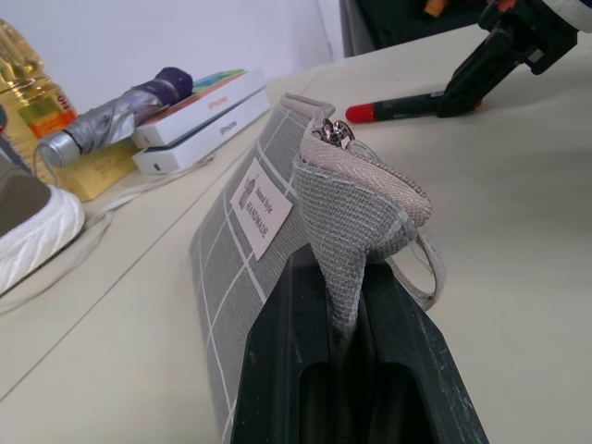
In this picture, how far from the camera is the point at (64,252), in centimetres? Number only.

35

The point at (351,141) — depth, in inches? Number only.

4

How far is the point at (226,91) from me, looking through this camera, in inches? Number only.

19

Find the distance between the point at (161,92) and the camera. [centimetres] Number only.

49

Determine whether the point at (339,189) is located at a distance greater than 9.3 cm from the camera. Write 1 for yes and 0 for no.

0

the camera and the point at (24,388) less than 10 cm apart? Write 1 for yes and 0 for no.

0

